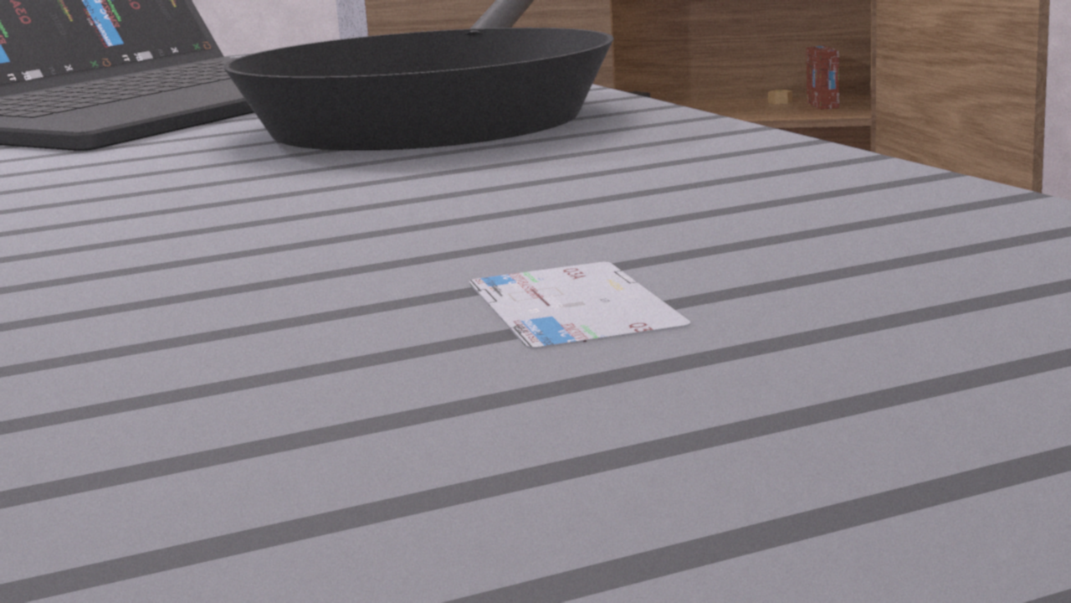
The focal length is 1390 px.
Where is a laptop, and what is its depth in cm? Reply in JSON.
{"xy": [108, 73], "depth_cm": 112.4}
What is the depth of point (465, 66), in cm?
96.4
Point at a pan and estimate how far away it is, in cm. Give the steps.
Position in the image: (423, 95)
Edge pixels: (261, 121), (609, 46)
Span in the image = √((609 − 261)² + (121 − 46)²) = 356 px
Real span ≈ 21.0 cm
Depth = focal length × real span ÷ span in the image = 1390 × 21.0 ÷ 356 = 82.0 cm
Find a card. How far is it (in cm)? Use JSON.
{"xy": [575, 305], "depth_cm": 46.8}
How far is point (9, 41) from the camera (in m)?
1.069
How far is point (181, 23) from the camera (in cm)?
120.4
